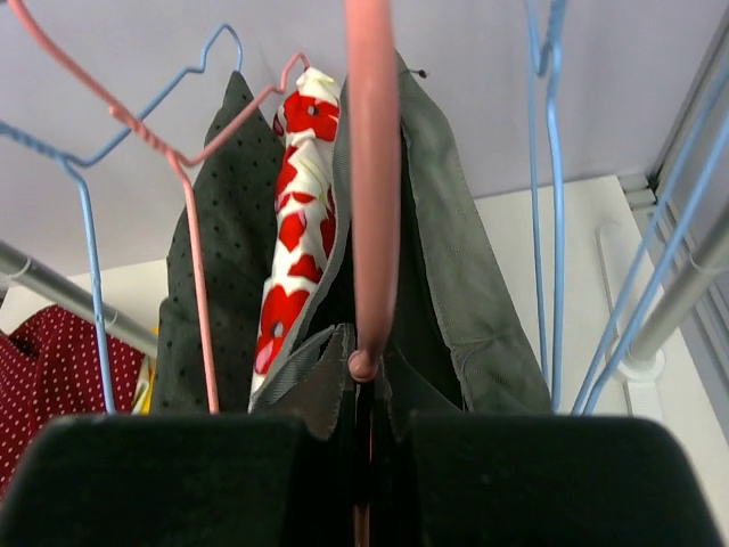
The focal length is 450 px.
<question>From the camera, how far is the point at 515,107, in inches?</question>
<answer>Estimated at 21.3 inches.</answer>
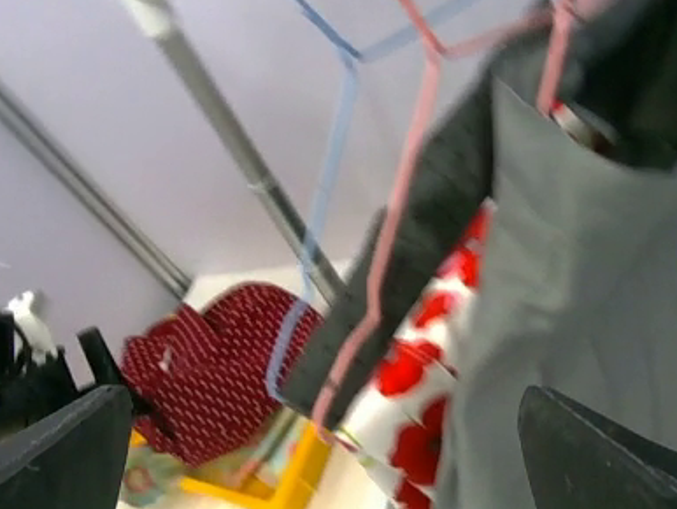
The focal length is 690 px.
<question>From the camera, how far is the point at 90,446, in inches?</question>
<answer>Estimated at 4.7 inches.</answer>
